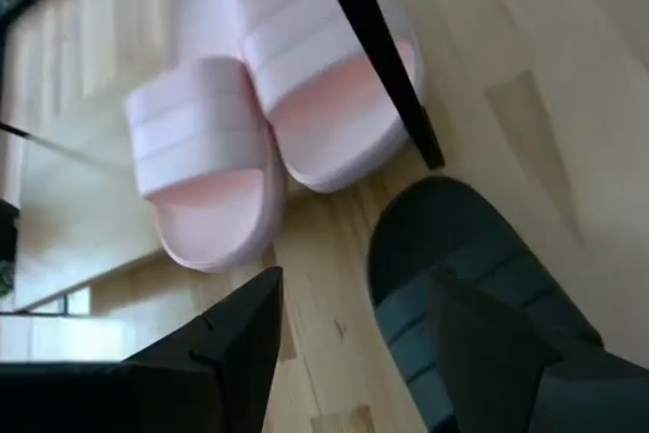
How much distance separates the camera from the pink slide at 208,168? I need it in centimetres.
23.1
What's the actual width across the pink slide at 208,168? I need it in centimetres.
9.5
